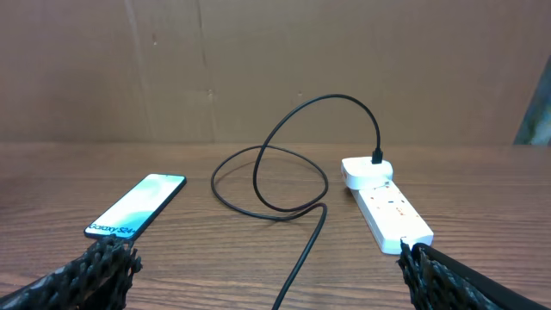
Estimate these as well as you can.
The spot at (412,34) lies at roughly 0.524 metres from the camera.
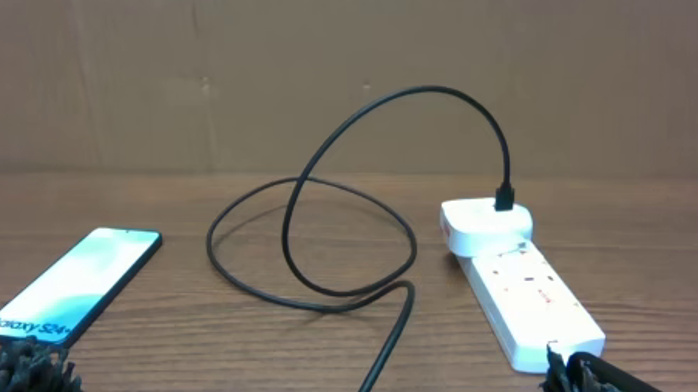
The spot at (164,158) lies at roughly 0.634 metres from the camera.
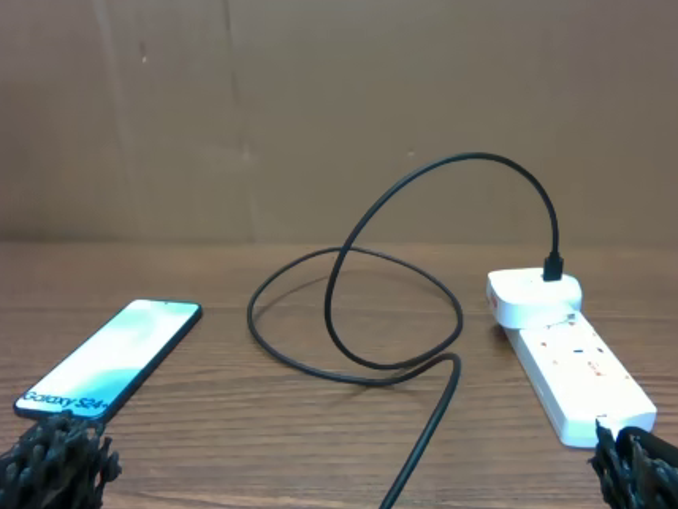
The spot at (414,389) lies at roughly 0.384 metres from the camera.
